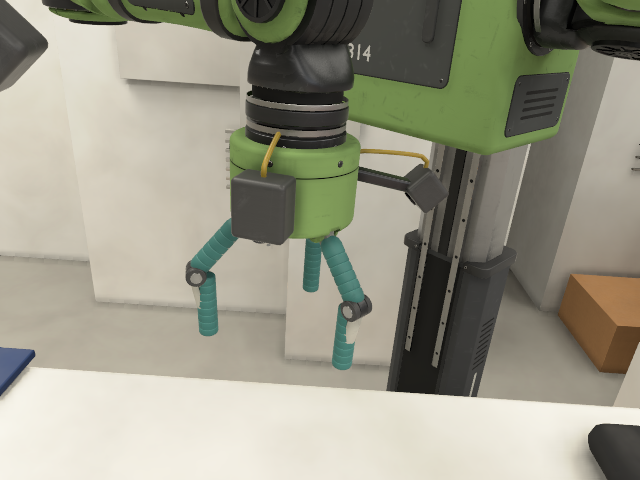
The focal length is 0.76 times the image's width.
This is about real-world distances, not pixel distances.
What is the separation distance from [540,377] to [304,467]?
1.763 m

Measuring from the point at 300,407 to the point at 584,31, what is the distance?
1.280ft

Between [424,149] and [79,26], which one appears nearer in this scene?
[424,149]

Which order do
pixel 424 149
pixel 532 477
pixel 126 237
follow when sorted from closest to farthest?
pixel 532 477
pixel 424 149
pixel 126 237

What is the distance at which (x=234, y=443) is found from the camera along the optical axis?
0.376 meters

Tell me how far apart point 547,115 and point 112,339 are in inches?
71.34

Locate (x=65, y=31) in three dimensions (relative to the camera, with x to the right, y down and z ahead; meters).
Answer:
(-0.870, -0.712, 1.680)

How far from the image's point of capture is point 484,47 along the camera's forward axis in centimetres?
44.7

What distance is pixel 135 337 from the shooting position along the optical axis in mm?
1929

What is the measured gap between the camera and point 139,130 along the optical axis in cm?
181.7

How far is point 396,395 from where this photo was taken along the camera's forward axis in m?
0.435

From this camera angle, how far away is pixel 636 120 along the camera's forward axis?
6.312 feet

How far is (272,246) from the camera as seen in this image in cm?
200.2

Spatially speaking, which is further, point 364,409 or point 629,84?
point 629,84

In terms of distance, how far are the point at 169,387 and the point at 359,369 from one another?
1.485 meters

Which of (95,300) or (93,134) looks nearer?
(93,134)

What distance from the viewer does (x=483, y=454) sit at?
38.2 centimetres

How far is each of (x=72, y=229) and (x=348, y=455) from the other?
2.360 m

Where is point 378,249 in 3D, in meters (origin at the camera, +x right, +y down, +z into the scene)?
(0.198, 0.032, 1.662)

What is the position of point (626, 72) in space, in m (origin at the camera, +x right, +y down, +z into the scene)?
(1.154, -0.630, 1.851)

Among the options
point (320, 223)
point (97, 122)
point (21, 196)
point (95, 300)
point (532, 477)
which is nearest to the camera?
point (320, 223)

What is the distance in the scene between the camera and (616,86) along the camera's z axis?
1873 millimetres

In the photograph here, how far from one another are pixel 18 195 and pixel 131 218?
0.761 metres
